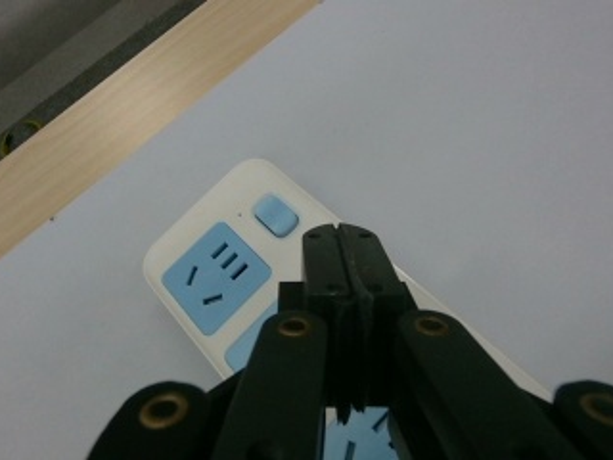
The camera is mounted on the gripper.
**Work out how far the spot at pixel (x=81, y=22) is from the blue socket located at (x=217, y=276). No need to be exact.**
155 cm.

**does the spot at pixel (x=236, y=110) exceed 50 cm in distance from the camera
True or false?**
False.

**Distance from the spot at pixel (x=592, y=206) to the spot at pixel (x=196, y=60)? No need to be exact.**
26 cm.

